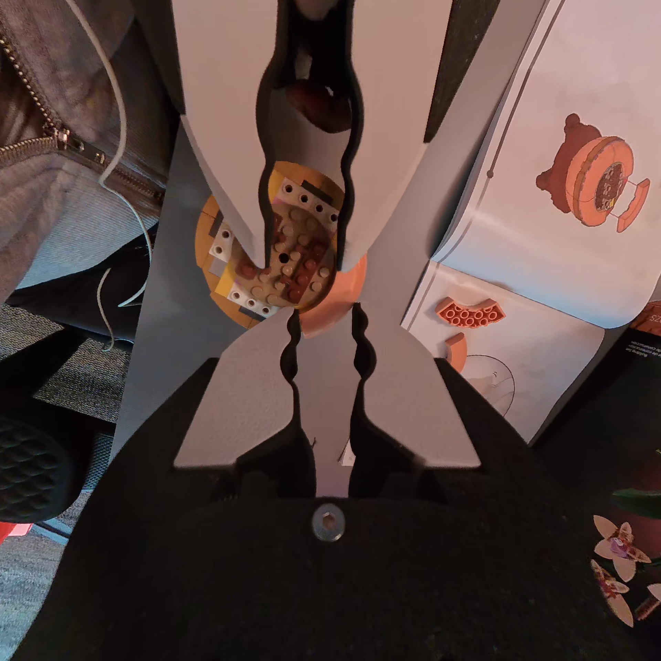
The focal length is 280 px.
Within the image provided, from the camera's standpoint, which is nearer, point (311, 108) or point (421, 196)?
point (311, 108)

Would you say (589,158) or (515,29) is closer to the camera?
(515,29)

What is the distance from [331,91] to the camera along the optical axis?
0.117 metres

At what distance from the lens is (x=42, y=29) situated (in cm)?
9.9

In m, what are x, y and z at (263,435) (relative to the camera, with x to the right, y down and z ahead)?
(-0.017, 0.026, 0.068)

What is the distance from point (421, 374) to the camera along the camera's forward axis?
87mm

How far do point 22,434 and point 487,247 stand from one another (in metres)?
0.396

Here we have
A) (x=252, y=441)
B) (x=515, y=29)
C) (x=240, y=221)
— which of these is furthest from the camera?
(x=515, y=29)

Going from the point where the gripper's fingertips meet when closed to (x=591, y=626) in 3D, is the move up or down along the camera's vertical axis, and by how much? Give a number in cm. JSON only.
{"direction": "down", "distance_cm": 5.4}

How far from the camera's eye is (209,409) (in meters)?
0.075

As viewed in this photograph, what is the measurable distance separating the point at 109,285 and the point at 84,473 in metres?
0.182

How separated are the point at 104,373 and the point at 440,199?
109.6cm

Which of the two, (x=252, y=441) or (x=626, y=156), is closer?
(x=252, y=441)

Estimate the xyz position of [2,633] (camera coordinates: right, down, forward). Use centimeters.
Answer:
(-143.0, 132.5, 121.1)

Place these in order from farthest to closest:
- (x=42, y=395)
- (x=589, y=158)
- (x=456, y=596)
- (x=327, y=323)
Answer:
1. (x=42, y=395)
2. (x=589, y=158)
3. (x=327, y=323)
4. (x=456, y=596)

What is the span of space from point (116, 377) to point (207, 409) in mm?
1070

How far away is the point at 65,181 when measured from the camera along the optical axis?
14.0 centimetres

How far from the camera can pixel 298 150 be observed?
0.581 feet

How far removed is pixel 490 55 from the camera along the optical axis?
0.171 m

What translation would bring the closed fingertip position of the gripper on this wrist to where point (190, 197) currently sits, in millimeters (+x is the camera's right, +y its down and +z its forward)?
(-89, -76, 36)

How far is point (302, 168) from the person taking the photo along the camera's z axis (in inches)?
4.97

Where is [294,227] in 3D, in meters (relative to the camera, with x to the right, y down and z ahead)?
(-0.017, -0.048, 0.129)

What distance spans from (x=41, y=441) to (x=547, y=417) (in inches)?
17.95

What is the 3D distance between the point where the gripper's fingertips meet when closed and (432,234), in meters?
0.114

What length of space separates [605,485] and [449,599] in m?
0.274

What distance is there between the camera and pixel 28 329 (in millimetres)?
838

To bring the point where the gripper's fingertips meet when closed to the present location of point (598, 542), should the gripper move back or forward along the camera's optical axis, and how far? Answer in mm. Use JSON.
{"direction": "forward", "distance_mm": 62}
